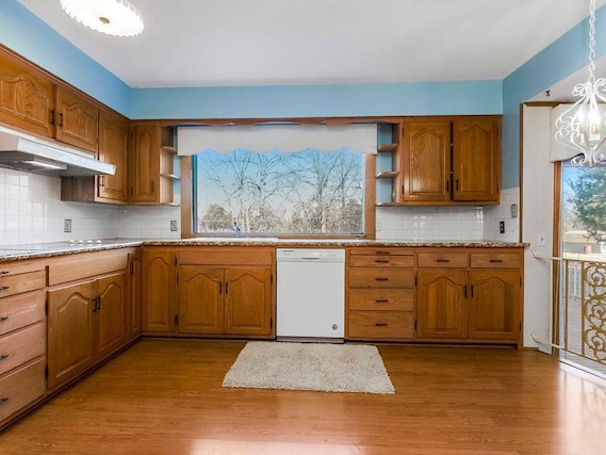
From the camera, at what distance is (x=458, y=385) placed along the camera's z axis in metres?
2.39

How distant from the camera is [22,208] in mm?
2547

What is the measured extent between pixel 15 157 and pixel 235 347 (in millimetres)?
2087

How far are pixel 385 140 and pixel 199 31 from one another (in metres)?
2.04

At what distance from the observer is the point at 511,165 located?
3.23m

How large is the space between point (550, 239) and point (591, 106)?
1.42 metres

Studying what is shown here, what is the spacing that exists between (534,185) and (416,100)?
128 cm

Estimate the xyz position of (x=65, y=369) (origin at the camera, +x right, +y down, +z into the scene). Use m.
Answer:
(-1.48, 0.88, 2.15)

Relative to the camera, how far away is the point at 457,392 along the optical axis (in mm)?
2280

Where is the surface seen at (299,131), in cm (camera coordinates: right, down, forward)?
(-4, -97, 358)

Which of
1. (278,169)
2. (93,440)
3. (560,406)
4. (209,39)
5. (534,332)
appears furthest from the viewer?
(278,169)

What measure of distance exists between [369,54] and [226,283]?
2.28 meters

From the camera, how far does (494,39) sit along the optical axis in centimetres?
265

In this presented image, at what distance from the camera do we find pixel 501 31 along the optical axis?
2.53 m

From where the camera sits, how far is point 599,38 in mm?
2291

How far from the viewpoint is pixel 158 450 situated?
65.0 inches

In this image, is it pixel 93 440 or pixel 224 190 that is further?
pixel 224 190

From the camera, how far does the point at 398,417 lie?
6.49 ft

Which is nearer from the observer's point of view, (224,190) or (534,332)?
(534,332)

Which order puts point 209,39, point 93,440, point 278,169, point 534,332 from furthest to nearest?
point 278,169, point 534,332, point 209,39, point 93,440

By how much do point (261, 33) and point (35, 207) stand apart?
7.09ft

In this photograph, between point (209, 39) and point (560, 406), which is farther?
point (209, 39)

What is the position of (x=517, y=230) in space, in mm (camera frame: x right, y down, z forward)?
(1879, 28, 3169)
